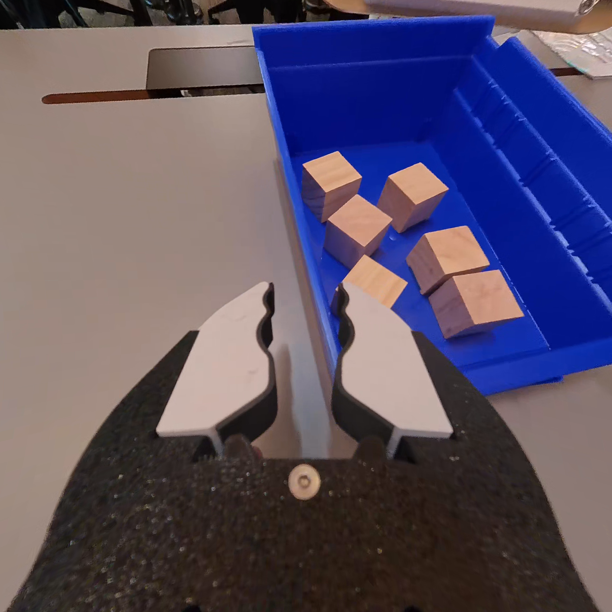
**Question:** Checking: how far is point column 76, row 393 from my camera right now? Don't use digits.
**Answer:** nineteen centimetres

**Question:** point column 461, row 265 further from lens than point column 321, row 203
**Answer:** no

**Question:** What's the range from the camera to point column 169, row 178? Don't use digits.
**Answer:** twenty-seven centimetres

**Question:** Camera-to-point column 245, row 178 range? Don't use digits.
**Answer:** twenty-eight centimetres

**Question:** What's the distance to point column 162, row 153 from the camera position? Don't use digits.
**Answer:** twenty-eight centimetres

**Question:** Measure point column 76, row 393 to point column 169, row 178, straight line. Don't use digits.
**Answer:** twenty-two centimetres

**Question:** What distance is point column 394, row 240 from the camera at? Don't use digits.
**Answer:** twenty-five centimetres

